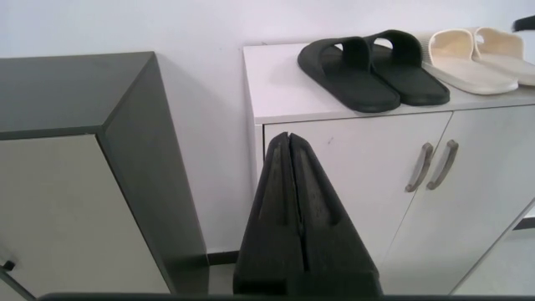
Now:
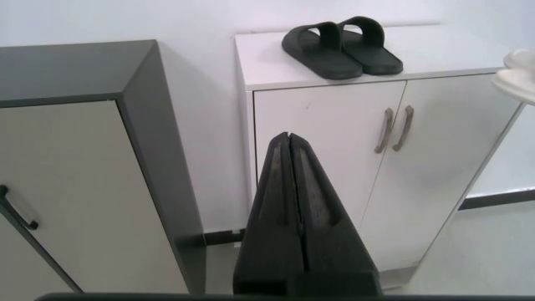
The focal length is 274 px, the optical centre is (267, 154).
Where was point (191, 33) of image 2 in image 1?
[194, 44]
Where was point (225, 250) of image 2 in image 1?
[229, 273]
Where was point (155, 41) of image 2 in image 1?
[152, 53]
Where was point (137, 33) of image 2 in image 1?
[134, 44]
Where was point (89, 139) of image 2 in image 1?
[66, 177]
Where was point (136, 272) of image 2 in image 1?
out of view
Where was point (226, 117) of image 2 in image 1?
[233, 135]
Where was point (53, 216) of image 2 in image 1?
[31, 257]
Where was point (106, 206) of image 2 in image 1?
[92, 246]
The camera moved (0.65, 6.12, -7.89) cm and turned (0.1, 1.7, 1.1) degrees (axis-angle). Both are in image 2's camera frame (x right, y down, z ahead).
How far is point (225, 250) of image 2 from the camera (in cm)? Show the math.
Match in image 1: (229, 273)
Lens distortion: small
Corrected for the turn = (229, 273) rotated by (-0.1, -1.7, -1.1) degrees = (223, 275)
Disparity in y = 275 − 250 = 25 px
Pixels from centre = 275 − 154 = 121 px
Depth = (focal length × move down − pixels from centre × move ahead) ÷ disparity = (274 × 6.12 − 121 × (-7.89)) ÷ 25 = (1676.88 − (-954.69)) ÷ 25 = 2631.57 ÷ 25 = 105.3 cm
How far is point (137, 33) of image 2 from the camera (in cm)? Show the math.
Match in image 1: (134, 44)
Lens distortion: small
Corrected for the turn = (134, 44) rotated by (-0.1, -1.7, -1.1) degrees = (122, 46)
Disparity in x = 122 − 137 = -15 px
Pixels from centre = 122 − 267 = -145 px
Depth = (focal length × move right − pixels from centre × move ahead) ÷ disparity = (274 × 0.65 − (-145) × (-7.89)) ÷ (-15) = (178.1 − 1144.05) ÷ (-15) = -965.95 ÷ (-15) = 64.4 cm
